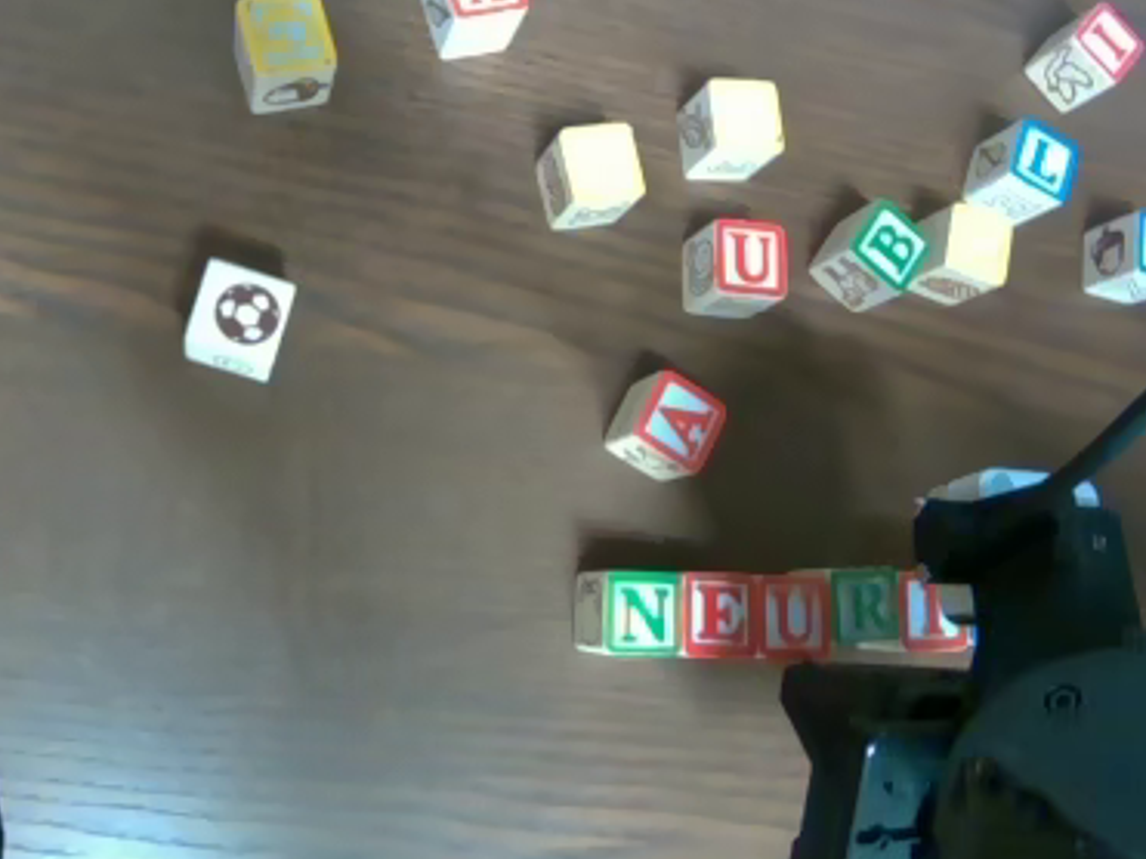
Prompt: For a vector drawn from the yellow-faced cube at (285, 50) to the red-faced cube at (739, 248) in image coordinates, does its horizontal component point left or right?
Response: right

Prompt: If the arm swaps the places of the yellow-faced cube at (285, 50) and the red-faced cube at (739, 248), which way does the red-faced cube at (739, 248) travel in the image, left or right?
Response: left

